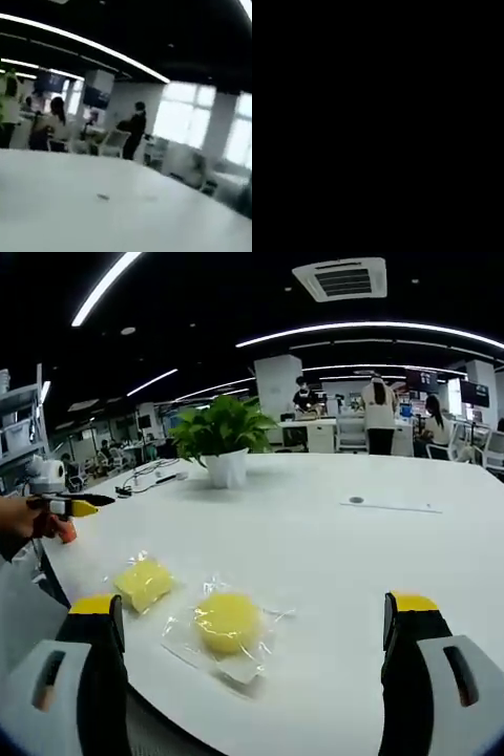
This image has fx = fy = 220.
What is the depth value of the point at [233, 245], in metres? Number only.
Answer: 0.5
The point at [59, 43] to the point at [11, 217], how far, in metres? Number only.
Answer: 5.4
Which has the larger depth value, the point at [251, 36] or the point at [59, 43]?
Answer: point at [59, 43]
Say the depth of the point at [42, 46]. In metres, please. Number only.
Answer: 5.3
